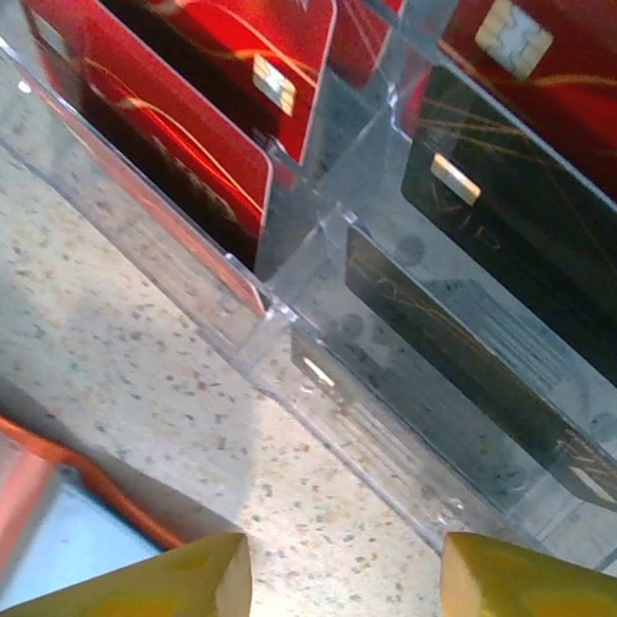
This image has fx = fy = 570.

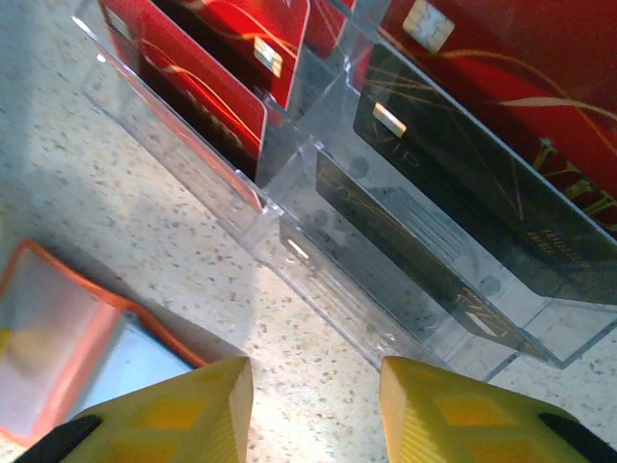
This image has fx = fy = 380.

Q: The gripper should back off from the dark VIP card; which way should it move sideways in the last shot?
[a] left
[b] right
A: a
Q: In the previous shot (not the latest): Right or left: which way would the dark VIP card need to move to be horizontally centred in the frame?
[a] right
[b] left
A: b
